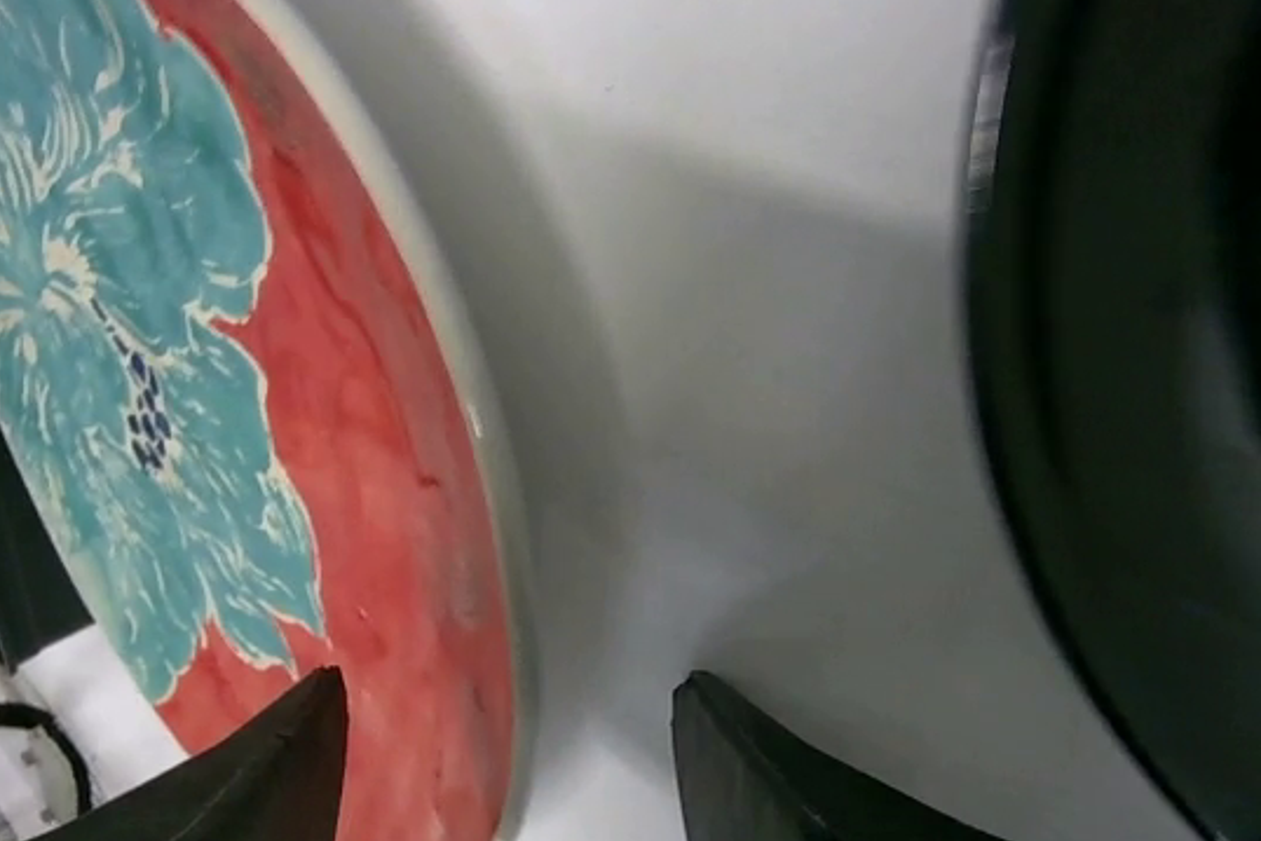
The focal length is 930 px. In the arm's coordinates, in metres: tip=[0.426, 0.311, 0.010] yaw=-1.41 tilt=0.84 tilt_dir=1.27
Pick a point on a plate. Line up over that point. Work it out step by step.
Plate: pixel (233, 368)
Going straight down, the gripper lands at: (510, 688)
Offset right in the image ≈ -0.092 m
Offset up in the image ≈ 0.030 m
Image right, in the arm's axes = (cos(yaw), sin(yaw)) = (cos(-1.41), sin(-1.41)) = (0.160, -0.987)
Image up, in the arm's axes = (-sin(yaw), cos(yaw)) = (0.987, 0.160)
Move = offset right × image right + offset up × image up = -0.092 × (0.160, -0.987) + 0.030 × (0.987, 0.160) = (0.015, 0.096) m
Target = tip + move = (0.426, 0.311) + (0.015, 0.096) = (0.441, 0.407) m
Distance to move = √(0.015² + 0.096²) = 0.097 m
Lined up before the move (within 0.02 m)? 0.097 ≥ 0.02, so no
